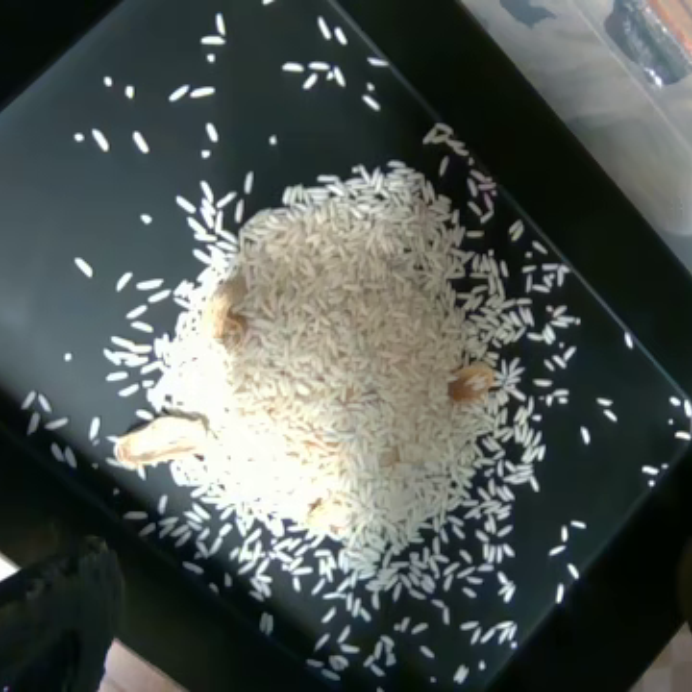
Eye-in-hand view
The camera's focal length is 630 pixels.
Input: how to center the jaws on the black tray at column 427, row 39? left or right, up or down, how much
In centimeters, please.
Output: 1.0 to the right, 7.3 up
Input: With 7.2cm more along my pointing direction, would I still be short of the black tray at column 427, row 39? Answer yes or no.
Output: Yes.
